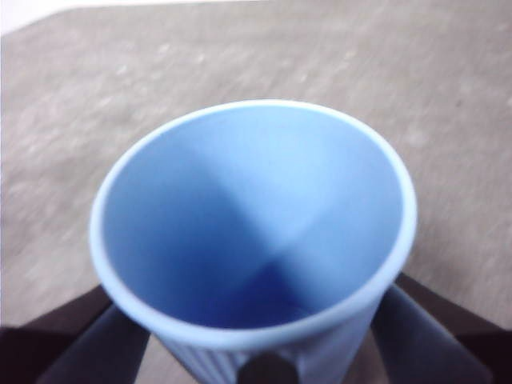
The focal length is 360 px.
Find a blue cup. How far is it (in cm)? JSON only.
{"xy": [253, 227], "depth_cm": 13.8}
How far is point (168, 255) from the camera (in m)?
0.114
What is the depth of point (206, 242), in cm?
13.1
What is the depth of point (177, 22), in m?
0.568
